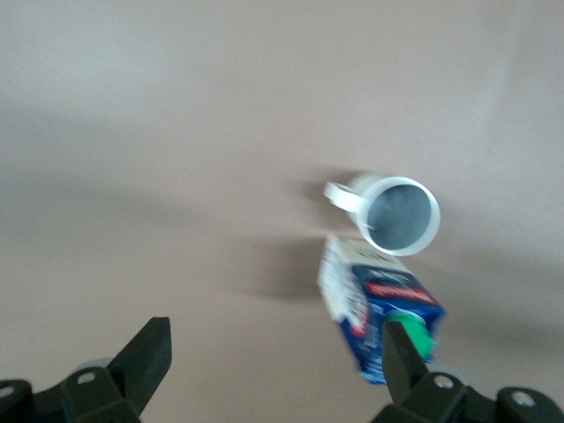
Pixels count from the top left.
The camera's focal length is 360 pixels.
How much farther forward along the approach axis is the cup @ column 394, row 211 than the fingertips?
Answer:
311 mm or so.
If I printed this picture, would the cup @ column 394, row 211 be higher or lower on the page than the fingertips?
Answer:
The cup @ column 394, row 211 is higher in the picture.
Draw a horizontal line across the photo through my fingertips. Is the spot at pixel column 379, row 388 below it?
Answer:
Yes.
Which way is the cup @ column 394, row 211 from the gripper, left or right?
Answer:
Right, as far as I can tell.
